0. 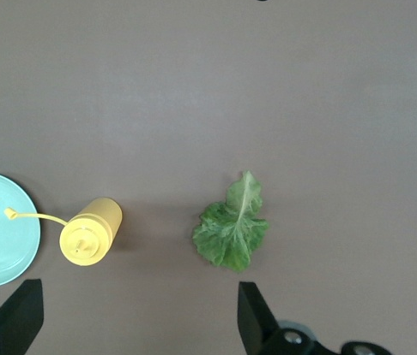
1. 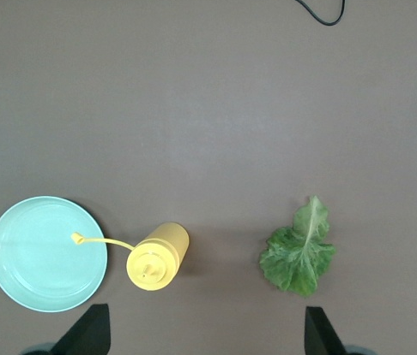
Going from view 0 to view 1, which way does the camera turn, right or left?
left
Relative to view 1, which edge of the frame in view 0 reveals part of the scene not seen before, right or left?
right
